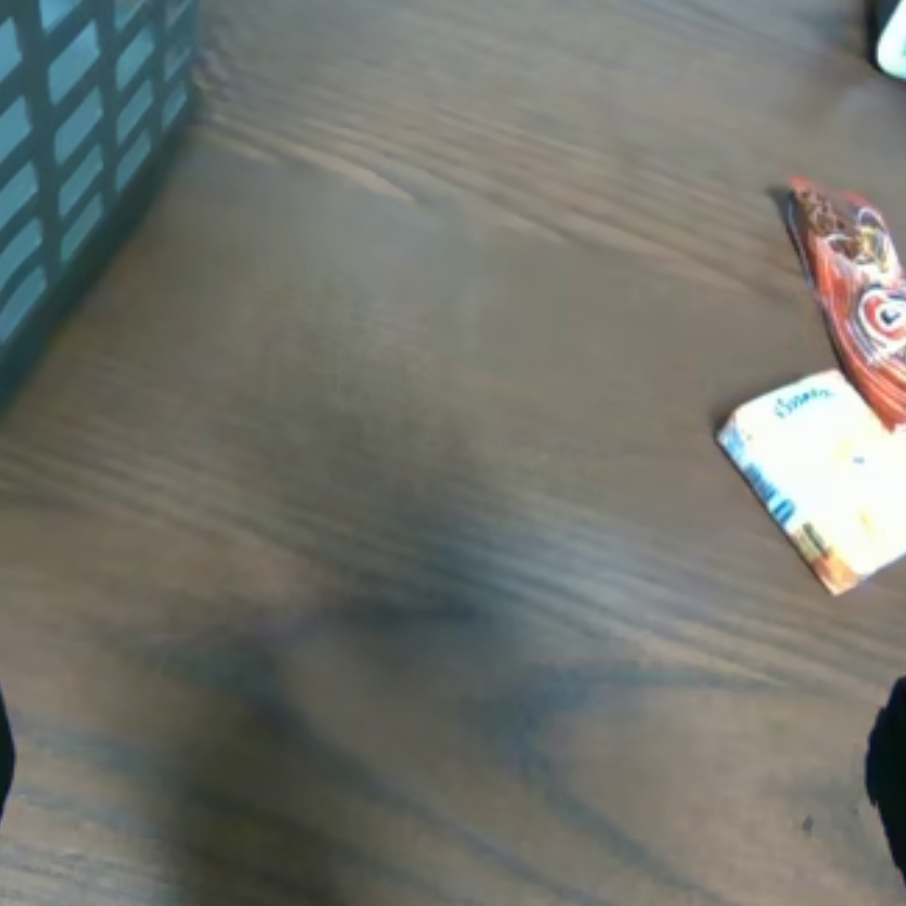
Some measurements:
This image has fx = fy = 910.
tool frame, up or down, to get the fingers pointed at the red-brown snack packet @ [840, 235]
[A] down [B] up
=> A
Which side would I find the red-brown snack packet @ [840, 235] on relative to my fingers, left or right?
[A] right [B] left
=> A
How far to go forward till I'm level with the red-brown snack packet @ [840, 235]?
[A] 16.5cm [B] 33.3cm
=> B
